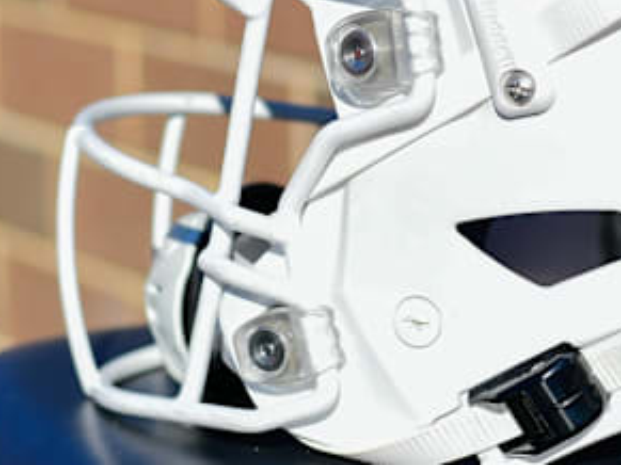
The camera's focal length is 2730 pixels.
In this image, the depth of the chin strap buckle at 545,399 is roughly ninety-three centimetres.
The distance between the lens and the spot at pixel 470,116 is ninety-two centimetres.
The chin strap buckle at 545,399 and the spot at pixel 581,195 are seven centimetres apart.
